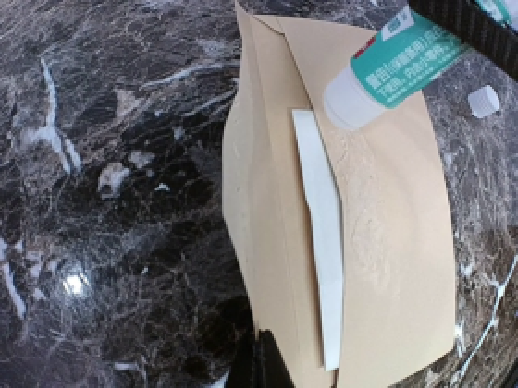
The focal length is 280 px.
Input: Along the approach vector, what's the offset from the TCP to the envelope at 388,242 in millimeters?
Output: 48
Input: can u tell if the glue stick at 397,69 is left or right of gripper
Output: right
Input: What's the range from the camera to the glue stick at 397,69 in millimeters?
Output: 69
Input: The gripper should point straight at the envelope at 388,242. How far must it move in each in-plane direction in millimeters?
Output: 68 right, then 11 up
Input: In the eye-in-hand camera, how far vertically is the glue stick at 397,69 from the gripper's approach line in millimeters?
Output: 93 up
